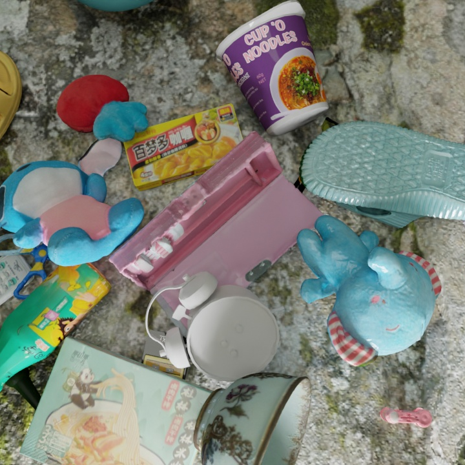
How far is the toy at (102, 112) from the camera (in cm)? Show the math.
Opposite edges: (56, 109), (147, 109)
Real size: about 11.8 cm
Apparent size = 147 - 56 = 91 px
Focal length: about 590 px
Depth = focal length * real size / apparent size = 590 * 11.8 / 91 = 76.5 cm
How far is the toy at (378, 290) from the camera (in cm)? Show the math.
Opposite edges: (349, 228), (350, 365)
Real size: about 15.7 cm
Apparent size = sqrt((350 - 349)^2 + (365 - 228)^2) = 137 px
Depth = focal length * real size / apparent size = 590 * 15.7 / 137 = 67.6 cm
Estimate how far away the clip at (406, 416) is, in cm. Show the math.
Opposite edges: (379, 412), (432, 419)
Real size: about 6.2 cm
Apparent size = sqrt((432 - 379)^2 + (419 - 412)^2) = 53 px
Depth = focal length * real size / apparent size = 590 * 6.2 / 53 = 69.0 cm
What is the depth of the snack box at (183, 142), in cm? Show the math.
Opposite edges: (129, 164), (241, 131)
Real size: about 15.3 cm
Apparent size = sqrt((241 - 129)^2 + (164 - 131)^2) = 117 px
Depth = focal length * real size / apparent size = 590 * 15.3 / 117 = 77.2 cm
